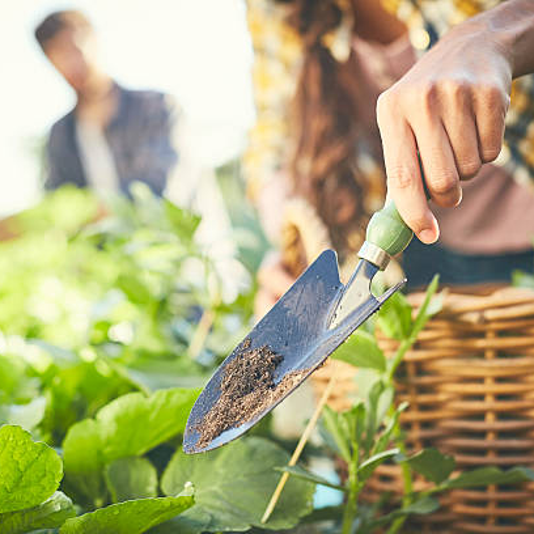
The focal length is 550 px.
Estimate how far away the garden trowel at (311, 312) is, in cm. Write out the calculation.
Edges: (183, 447), (410, 228)
Physical span ≈ 25.2 cm
Span in pixels = √((410 - 183)² + (447 - 228)²) = 315 px
Depth = focal length · physical span / span in pixels = 550 · 25.2 / 315 = 44.0 cm
